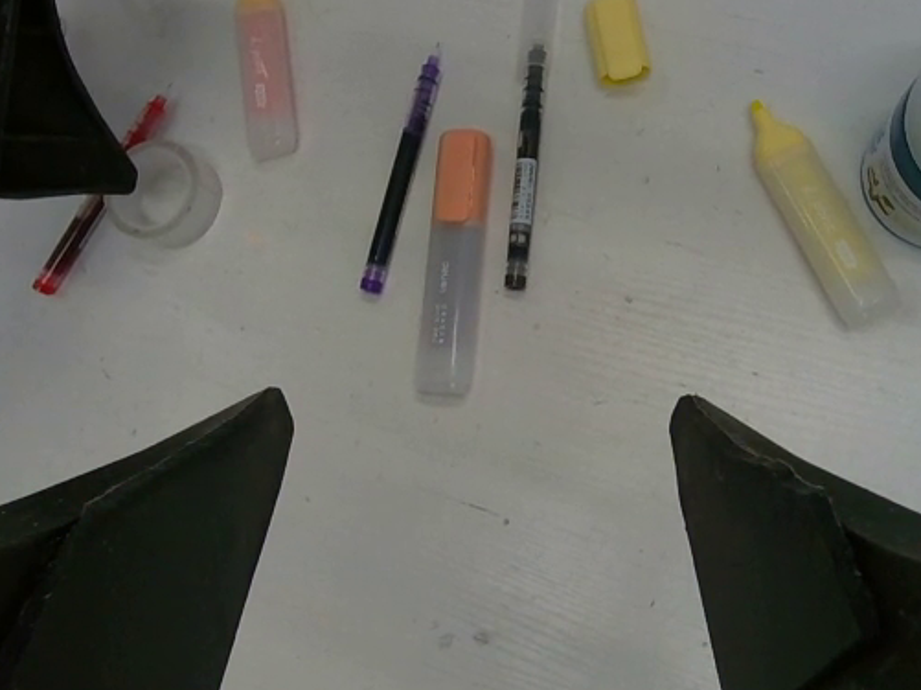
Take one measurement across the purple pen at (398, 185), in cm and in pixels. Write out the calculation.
Physical size ≈ 12.4 cm
Endpoints: (369, 293), (436, 47)
Size in the image = √((436 - 369)² + (293 - 47)²) = 255 px
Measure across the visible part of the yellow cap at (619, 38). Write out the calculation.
Physical size ≈ 2.3 cm
Endpoints: (590, 45), (642, 33)
Size in the image = √((642 - 590)² + (45 - 33)²) = 53 px
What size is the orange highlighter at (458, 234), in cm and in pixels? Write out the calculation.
Physical size ≈ 11.7 cm
Endpoints: (443, 394), (469, 129)
Size in the image = √((469 - 443)² + (394 - 129)²) = 266 px
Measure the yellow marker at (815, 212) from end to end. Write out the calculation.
Physical size ≈ 10.2 cm
Endpoints: (754, 105), (876, 317)
Size in the image = √((876 - 754)² + (317 - 105)²) = 245 px
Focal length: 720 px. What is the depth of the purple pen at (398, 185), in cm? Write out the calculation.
Depth = focal length · physical size / size in the image = 720 · 12.4 / 255 = 35.0 cm
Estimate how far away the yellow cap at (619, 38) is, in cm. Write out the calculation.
Depth = focal length · physical size / size in the image = 720 · 2.3 / 53 = 31.2 cm
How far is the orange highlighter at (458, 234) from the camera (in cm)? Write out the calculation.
Depth = focal length · physical size / size in the image = 720 · 11.7 / 266 = 31.7 cm
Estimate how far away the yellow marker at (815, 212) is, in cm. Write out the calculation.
Depth = focal length · physical size / size in the image = 720 · 10.2 / 245 = 30.0 cm
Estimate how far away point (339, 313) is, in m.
0.332
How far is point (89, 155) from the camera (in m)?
0.303
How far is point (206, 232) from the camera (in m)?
0.352
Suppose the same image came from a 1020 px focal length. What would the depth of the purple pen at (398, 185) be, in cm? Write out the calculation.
Depth = focal length · physical size / size in the image = 1020 · 12.4 / 255 = 49.6 cm
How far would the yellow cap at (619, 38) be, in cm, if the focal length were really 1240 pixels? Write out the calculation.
Depth = focal length · physical size / size in the image = 1240 · 2.3 / 53 = 53.8 cm
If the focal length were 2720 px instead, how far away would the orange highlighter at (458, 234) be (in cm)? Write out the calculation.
Depth = focal length · physical size / size in the image = 2720 · 11.7 / 266 = 119.6 cm
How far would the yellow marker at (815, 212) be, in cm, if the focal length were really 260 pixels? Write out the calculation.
Depth = focal length · physical size / size in the image = 260 · 10.2 / 245 = 10.8 cm
